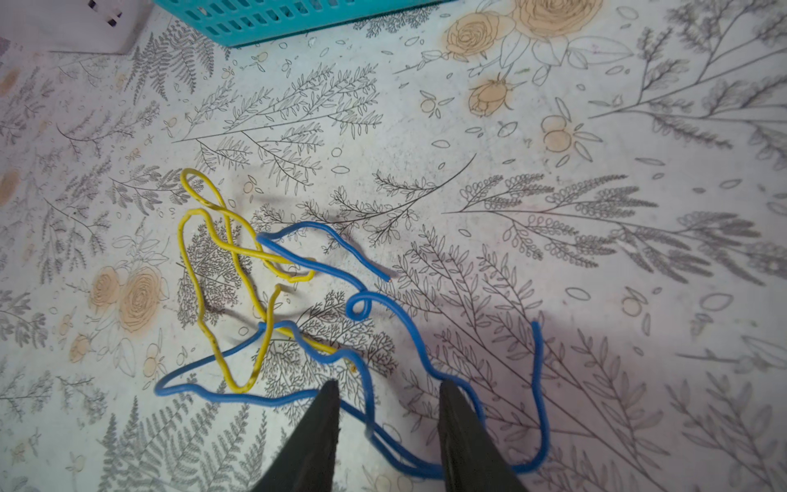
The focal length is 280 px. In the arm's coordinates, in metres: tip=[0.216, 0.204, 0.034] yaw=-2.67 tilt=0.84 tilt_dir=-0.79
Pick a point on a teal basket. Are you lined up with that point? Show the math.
Teal basket: at (236, 23)
Spot straight below the gripper: (403, 385)
Offset right in the image ≈ -0.102 m
Offset up in the image ≈ 0.203 m
Image right, in the arm's axes = (cos(yaw), sin(yaw)) = (cos(-2.67), sin(-2.67)) = (-0.891, -0.454)
Image up, in the arm's axes = (-sin(yaw), cos(yaw)) = (0.454, -0.891)
Move = offset right × image right + offset up × image up = -0.102 × (-0.891, -0.454) + 0.203 × (0.454, -0.891) = (0.183, -0.135) m
Goal = tip + move = (0.216, 0.204) + (0.183, -0.135) = (0.399, 0.069) m
Length of the move = √(0.183² + (-0.135)²) = 0.227 m
Lined up (within 0.02 m)? 0.227 ≥ 0.02, so no
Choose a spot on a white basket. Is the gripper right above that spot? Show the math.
White basket: at (88, 26)
Spot straight below the gripper: (403, 385)
Offset right in the image ≈ -0.261 m
Offset up in the image ≈ 0.254 m
Image right, in the arm's axes = (cos(yaw), sin(yaw)) = (cos(-2.67), sin(-2.67)) = (-0.891, -0.454)
Image up, in the arm's axes = (-sin(yaw), cos(yaw)) = (0.454, -0.891)
Move = offset right × image right + offset up × image up = -0.261 × (-0.891, -0.454) + 0.254 × (0.454, -0.891) = (0.348, -0.108) m
Goal = tip + move = (0.216, 0.204) + (0.348, -0.108) = (0.564, 0.096) m
Length of the move = √(0.348² + (-0.108)²) = 0.364 m
Lined up (within 0.02 m)? 0.364 ≥ 0.02, so no
